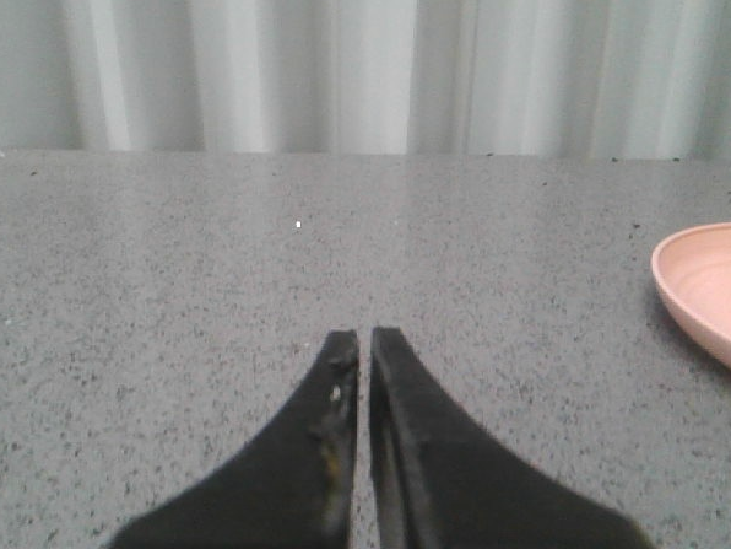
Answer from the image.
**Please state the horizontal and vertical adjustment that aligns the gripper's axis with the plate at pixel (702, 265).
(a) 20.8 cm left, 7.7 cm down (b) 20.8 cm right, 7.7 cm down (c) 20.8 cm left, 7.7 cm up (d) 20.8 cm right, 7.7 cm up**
(b) 20.8 cm right, 7.7 cm down

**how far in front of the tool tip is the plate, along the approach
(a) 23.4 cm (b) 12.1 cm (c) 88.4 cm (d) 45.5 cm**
(a) 23.4 cm

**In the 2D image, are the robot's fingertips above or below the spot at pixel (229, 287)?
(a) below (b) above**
(a) below

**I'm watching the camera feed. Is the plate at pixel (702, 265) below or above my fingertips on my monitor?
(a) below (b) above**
(b) above

